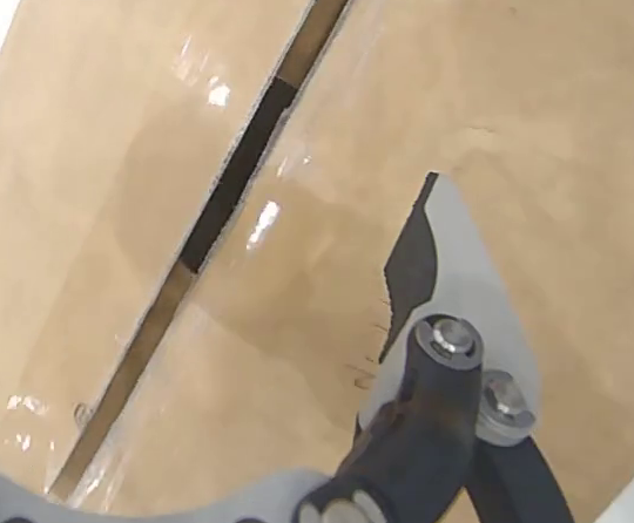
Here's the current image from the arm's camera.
Please tell me the depth of point <413, 359> as seen from the camera.
(A) 0.202 metres (B) 0.097 metres
(B)
Between point <204, 409> and point <513, 191>, which is nearer the lens?
(A) point <513, 191> (B) point <204, 409>
(A)
How far from point <204, 409> is point <621, 19>?
(A) 0.030 metres (B) 0.182 metres (C) 0.100 metres (D) 0.055 metres
(B)
How much is the distance from point <504, 73> to point <544, 175>?
(A) 0.047 metres (B) 0.031 metres (C) 0.071 metres
(B)
Estimate depth: point <621, 19>.
(A) 0.169 metres (B) 0.116 metres (C) 0.055 metres (D) 0.080 metres
(A)
Looking at this photo, what's the depth of point <544, 175>?
(A) 0.798 metres (B) 0.179 metres (C) 1.687 metres (D) 0.378 metres
(B)
